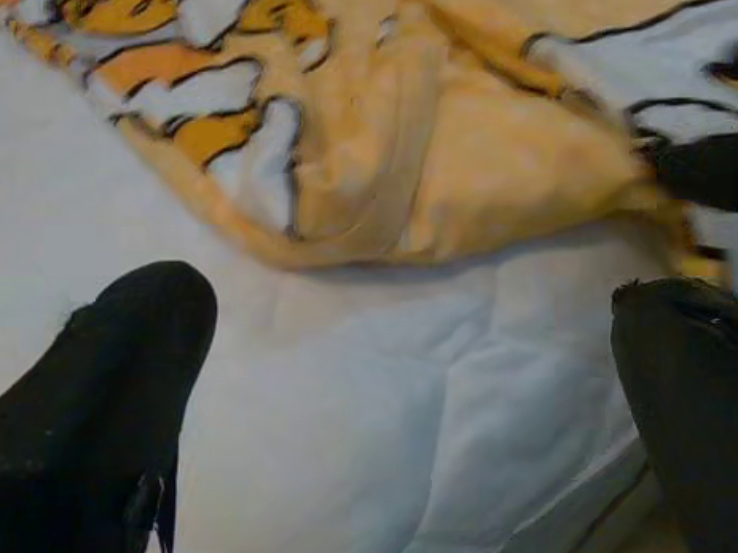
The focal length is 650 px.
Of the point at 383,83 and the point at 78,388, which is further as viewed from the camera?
the point at 383,83

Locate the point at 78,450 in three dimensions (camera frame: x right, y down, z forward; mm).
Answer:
(-28, 17, 62)

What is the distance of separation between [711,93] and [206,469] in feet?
1.081

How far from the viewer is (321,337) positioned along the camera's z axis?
327 millimetres

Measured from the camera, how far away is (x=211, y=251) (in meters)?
0.361

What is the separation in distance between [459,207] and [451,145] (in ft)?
0.125

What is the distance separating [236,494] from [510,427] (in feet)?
0.475

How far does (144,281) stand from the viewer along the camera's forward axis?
0.087 metres

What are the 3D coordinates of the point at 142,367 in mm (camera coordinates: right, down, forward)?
(-26, 11, 75)

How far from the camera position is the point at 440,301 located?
34.2cm

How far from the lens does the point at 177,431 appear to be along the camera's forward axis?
8.8 centimetres

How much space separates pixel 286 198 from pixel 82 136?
0.221 meters

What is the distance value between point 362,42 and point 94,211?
21.3 centimetres

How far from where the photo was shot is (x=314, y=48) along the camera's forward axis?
18.29 inches

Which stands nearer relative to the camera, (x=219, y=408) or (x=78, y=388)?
(x=78, y=388)

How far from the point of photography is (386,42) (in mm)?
419

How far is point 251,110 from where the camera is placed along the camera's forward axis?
40.3cm

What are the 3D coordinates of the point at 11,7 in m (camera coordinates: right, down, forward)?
(-0.327, -0.247, 0.577)

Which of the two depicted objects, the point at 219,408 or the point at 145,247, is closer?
the point at 219,408

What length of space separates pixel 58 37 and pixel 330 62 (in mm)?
259

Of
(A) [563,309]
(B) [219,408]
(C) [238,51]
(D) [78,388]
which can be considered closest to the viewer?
(D) [78,388]

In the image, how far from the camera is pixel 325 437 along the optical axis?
0.307m

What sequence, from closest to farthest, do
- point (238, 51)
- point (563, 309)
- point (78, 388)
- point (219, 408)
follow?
point (78, 388), point (219, 408), point (563, 309), point (238, 51)
